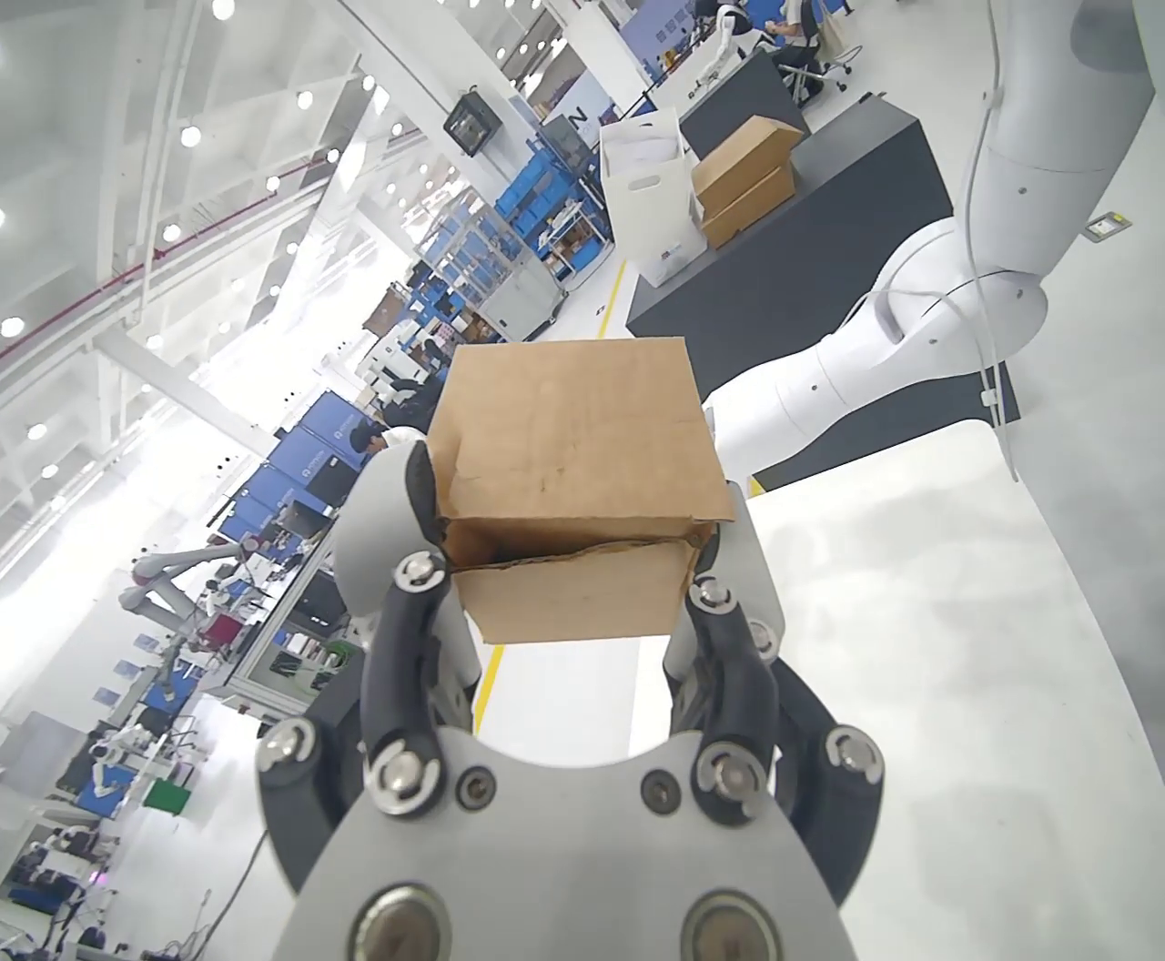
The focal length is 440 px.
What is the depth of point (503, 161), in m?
6.201
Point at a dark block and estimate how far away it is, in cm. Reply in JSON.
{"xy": [750, 301], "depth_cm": 109.3}
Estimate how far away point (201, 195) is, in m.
5.679
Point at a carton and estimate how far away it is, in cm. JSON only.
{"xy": [758, 145], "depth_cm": 92.2}
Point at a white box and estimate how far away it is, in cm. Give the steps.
Position in the image: (653, 208)
Opposite edges: (631, 118), (670, 276)
Apparent size = sqrt((670 - 631)**2 + (276 - 118)**2) = 163 px
Real size ~ 42.3 cm
Distance from the camera = focal length * real size / apparent size = 440 * 42.3 / 163 = 114.2 cm
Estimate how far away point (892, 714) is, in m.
0.478
